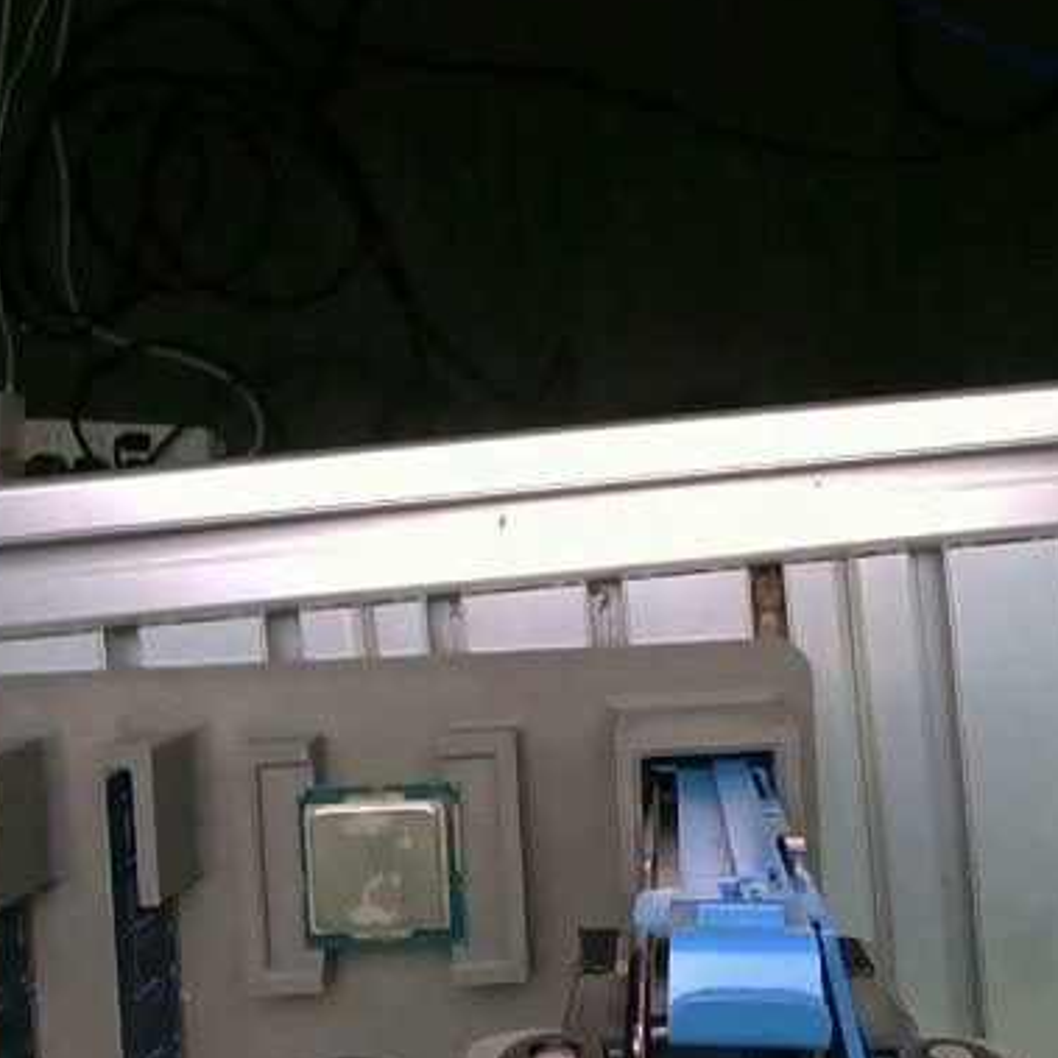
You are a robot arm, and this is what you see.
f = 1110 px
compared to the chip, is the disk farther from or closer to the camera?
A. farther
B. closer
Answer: B. closer
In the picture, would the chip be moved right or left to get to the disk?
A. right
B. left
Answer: A. right
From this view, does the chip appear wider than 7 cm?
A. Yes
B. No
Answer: B. No
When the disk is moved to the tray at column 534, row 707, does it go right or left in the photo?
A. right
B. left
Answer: B. left
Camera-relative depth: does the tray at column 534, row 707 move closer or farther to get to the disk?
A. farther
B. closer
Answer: B. closer
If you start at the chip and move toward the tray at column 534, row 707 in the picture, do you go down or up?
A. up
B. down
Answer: A. up
